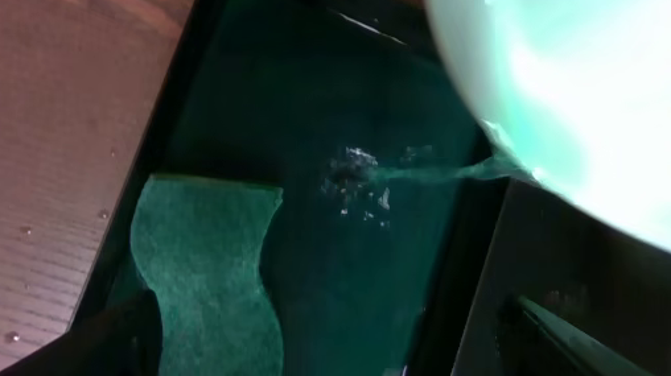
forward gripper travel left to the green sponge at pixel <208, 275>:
95 millimeters
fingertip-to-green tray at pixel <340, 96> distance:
175 millimeters
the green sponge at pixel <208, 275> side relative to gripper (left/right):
Left
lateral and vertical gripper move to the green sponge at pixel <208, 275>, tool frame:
Left 59 millimeters, then down 71 millimeters
